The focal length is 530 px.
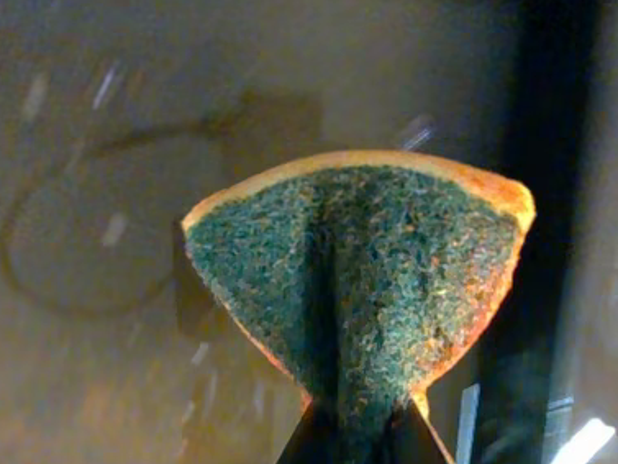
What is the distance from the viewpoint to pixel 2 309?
152mm

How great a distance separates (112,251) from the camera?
0.500ft

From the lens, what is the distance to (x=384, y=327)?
0.263 feet

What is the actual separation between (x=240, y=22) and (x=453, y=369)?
120mm

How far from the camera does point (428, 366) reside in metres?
0.081

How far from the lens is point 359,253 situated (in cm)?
8.2

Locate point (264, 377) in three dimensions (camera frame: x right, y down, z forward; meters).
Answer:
(-0.013, 0.044, 0.162)

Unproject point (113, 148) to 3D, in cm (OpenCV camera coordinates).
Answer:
(-5.1, -2.2, 14.8)

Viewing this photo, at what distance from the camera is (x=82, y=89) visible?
145 millimetres

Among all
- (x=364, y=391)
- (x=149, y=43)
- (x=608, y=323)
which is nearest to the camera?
(x=364, y=391)

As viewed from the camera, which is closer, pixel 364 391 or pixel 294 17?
pixel 364 391

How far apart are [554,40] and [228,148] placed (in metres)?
0.102

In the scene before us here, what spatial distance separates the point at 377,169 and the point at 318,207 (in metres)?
0.011

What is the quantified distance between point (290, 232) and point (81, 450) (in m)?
0.117

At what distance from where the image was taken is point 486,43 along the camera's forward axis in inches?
5.90

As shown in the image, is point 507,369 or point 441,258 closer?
point 441,258

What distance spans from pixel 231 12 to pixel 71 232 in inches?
2.88

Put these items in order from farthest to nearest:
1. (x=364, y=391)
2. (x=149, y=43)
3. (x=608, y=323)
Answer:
(x=608, y=323), (x=149, y=43), (x=364, y=391)

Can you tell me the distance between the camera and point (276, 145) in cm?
15.0

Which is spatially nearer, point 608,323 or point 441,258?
point 441,258

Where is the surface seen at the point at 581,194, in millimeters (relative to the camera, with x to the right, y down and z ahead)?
(87, -12, 161)

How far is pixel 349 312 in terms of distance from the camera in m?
0.081
